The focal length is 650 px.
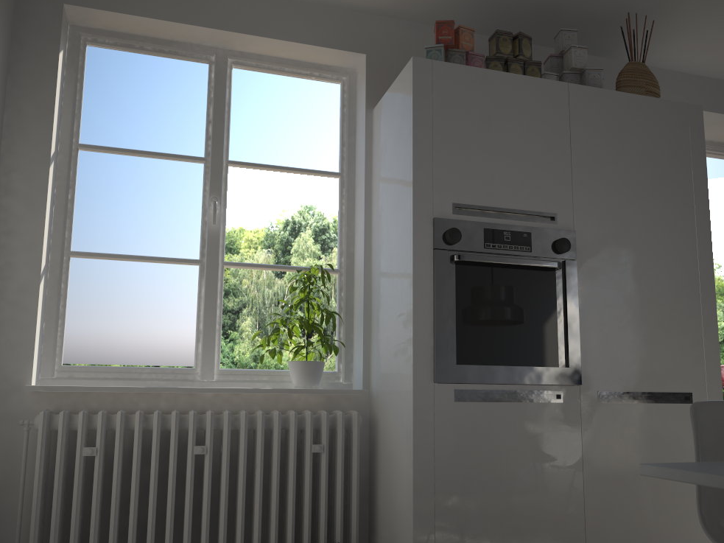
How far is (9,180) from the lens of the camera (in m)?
2.52

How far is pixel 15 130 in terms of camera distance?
8.40 feet

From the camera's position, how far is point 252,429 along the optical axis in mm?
2530

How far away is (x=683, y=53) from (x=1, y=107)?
320 centimetres

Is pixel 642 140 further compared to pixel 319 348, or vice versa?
pixel 319 348

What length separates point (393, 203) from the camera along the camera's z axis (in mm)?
2639

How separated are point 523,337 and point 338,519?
3.29ft

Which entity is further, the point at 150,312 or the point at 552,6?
the point at 552,6

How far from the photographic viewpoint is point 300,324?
2.83 metres

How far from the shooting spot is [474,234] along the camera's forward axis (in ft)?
8.09

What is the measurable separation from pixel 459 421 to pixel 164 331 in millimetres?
1300

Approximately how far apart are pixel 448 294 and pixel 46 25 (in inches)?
76.0

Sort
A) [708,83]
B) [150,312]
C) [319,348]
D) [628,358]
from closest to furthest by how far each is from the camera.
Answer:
[628,358]
[150,312]
[708,83]
[319,348]

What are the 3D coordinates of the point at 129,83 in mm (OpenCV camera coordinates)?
(-1020, -825, 2913)

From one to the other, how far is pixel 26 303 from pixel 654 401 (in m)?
2.46

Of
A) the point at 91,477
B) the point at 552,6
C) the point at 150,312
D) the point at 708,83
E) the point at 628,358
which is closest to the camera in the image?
the point at 91,477

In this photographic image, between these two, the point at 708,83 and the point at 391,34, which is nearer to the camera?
the point at 391,34

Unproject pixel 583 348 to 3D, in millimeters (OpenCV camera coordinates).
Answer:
(864, 299, 2531)

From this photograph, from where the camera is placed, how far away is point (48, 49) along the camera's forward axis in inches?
104

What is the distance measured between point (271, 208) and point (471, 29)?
31.9 feet

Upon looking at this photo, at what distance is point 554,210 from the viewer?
103 inches

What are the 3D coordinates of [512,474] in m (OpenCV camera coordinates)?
(0.55, 0.74, 2.35)

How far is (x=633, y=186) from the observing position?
108 inches
